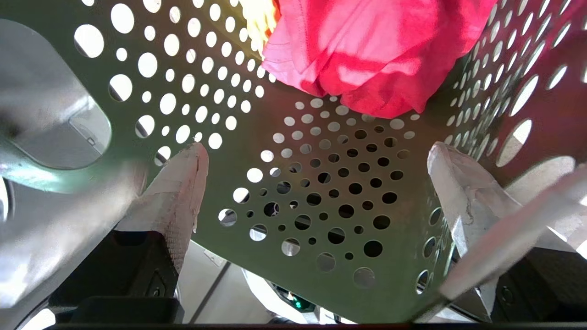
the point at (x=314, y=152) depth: 0.288 m
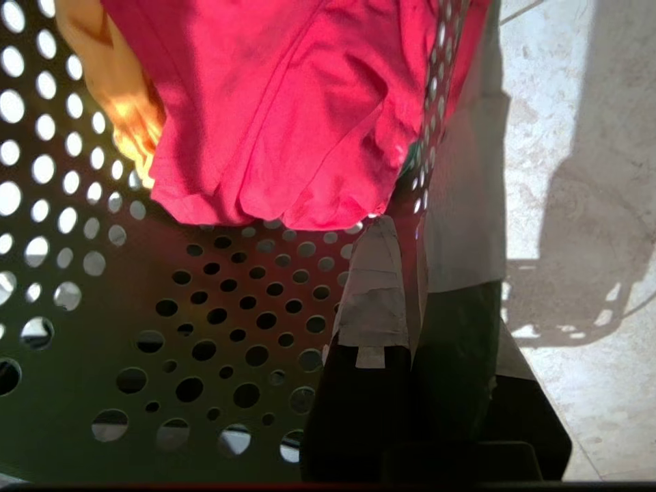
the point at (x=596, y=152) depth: 0.400 m
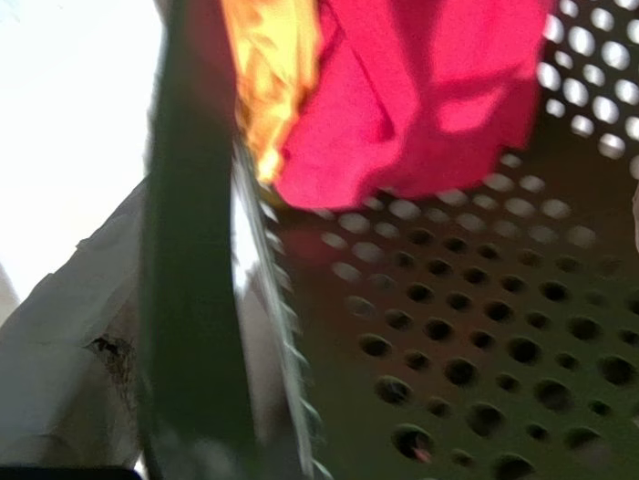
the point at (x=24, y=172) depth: 0.439 m
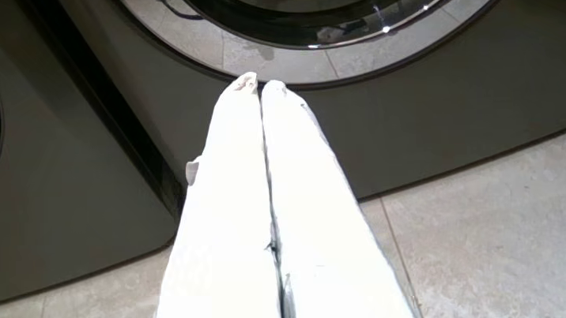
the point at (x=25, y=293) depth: 0.955 m
